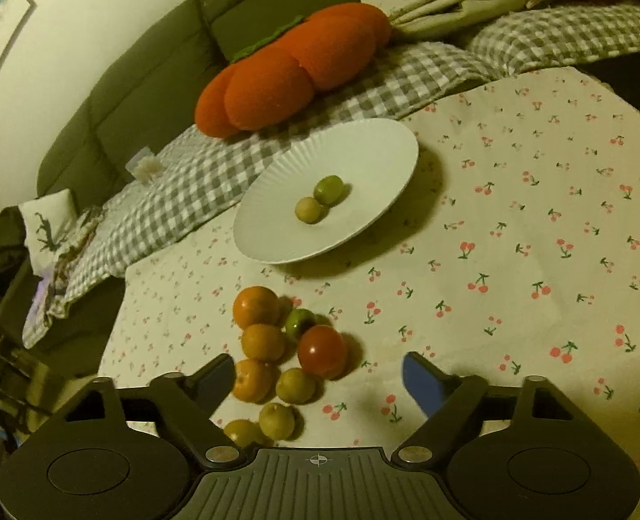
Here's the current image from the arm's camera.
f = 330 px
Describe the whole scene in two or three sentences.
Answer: A table with a printed cloth stands in front of a green sofa, holding a pale plate with two small green fruits on it. More small round fruits or tomatoes in orange, red and green are grouped on the cloth beside the plate. The dark jaws of a gripper reach in from the bottom of the view.
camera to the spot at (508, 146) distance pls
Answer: 0.267 meters.
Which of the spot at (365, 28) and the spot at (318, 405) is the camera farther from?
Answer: The spot at (365, 28).
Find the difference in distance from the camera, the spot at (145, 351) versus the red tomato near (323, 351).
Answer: 0.166 meters.
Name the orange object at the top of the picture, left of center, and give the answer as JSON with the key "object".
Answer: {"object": "pumpkin-shaped cushion"}
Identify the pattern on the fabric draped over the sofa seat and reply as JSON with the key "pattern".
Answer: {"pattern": "checkered gingham"}
